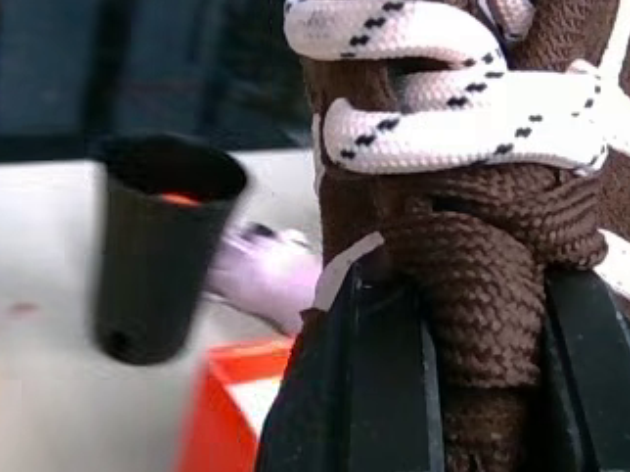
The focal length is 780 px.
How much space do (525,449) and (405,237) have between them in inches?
0.89

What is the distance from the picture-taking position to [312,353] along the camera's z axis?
7.0cm

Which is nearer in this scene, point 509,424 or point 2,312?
point 509,424

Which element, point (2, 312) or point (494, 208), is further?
point (2, 312)

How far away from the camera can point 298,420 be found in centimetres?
6.4

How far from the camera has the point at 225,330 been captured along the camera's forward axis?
461 millimetres

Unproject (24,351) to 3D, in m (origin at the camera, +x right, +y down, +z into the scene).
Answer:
(-0.148, 0.059, 0.415)

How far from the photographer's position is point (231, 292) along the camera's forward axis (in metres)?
0.467

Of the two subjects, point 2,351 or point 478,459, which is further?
point 2,351

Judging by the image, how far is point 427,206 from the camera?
0.247 feet

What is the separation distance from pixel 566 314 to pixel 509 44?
0.030 metres

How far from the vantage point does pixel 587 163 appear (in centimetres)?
7.6

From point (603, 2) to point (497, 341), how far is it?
4.4 cm

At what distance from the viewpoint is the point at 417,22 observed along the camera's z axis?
0.076 metres

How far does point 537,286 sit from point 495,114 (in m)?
0.017

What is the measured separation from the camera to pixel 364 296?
0.242ft

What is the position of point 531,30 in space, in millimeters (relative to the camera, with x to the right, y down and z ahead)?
(23, -22, 80)

